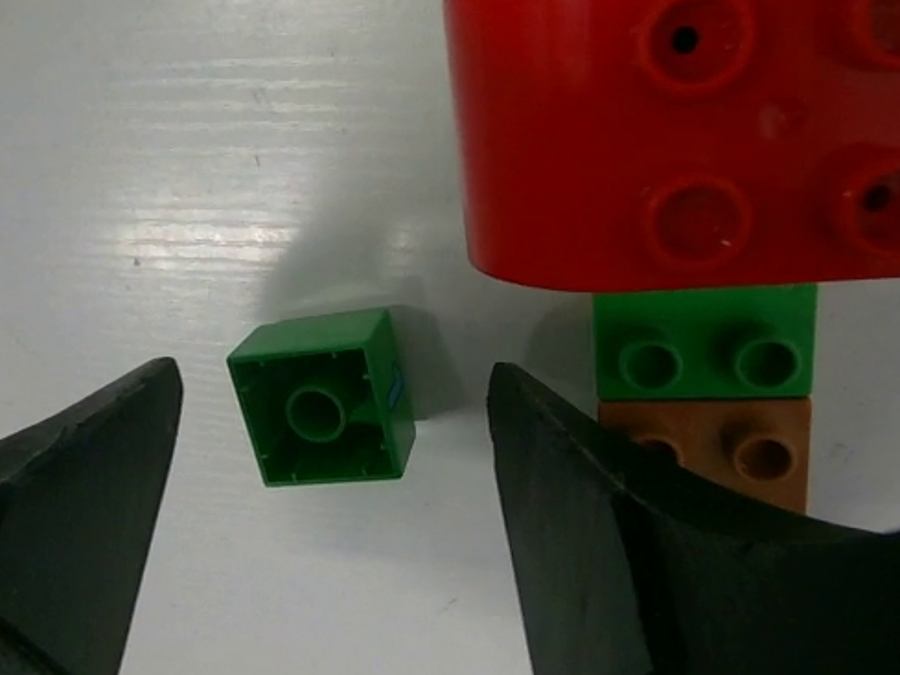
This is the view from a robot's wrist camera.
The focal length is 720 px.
[request] If a bug swapped left and right in a detector, which object would it wrongly call the left one, the small green square brick located at <319, 379> or the small orange-brown brick located at <744, 444>?
[A] the small orange-brown brick
[B] the small green square brick
[reply] [A] the small orange-brown brick
[request] Suppose the small green square brick located at <319, 379> was accidentally set down in the small orange-brown brick located at <744, 444>'s spot. To return it, should it go right or left in this view?
[A] left
[B] right
[reply] [A] left
